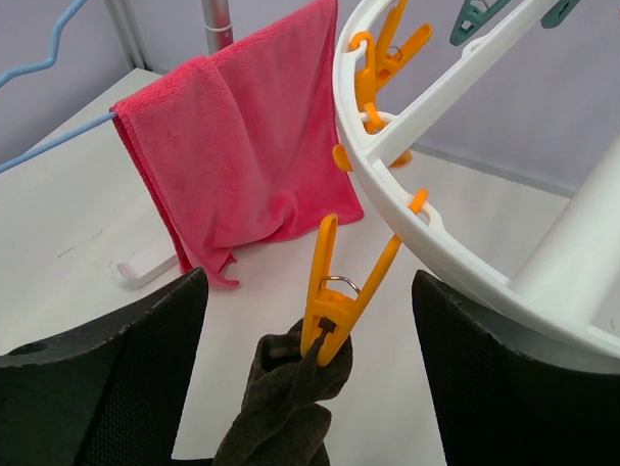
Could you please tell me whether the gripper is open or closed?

The gripper is open, with a wide gap between its two black fingers.

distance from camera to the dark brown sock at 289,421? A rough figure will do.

17 centimetres

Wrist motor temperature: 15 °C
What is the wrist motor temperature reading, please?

15 °C

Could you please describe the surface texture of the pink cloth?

The pink cloth has a soft, fuzzy texture like a towel.

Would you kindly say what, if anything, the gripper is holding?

The gripper doesn't appear to be holding anything.

